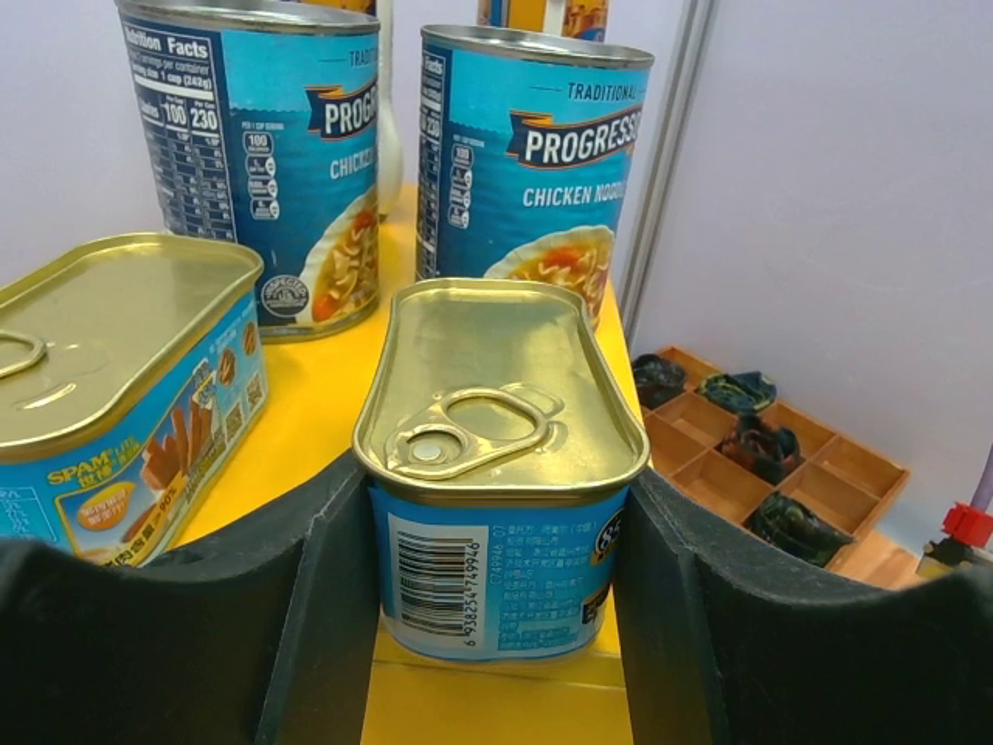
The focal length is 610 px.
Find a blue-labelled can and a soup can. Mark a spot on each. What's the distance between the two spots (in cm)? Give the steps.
Blue-labelled can: pixel (529, 115), depth ≈ 19.6 cm
Soup can: pixel (256, 89), depth ≈ 18.8 cm
Gap across the image ≈ 8.6 cm
Depth gap = 19.6 - 18.8 = 0.8 cm
Total distance = √(gap across the image² + depth gap²) = √(8.6² + 0.8²) = 8.6 cm
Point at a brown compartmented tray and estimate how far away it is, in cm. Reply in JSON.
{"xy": [846, 481], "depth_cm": 67.9}
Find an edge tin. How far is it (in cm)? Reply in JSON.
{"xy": [132, 371], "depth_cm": 13.2}
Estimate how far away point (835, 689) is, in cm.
5.0
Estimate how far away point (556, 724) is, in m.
0.16
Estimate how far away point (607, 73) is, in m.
0.20
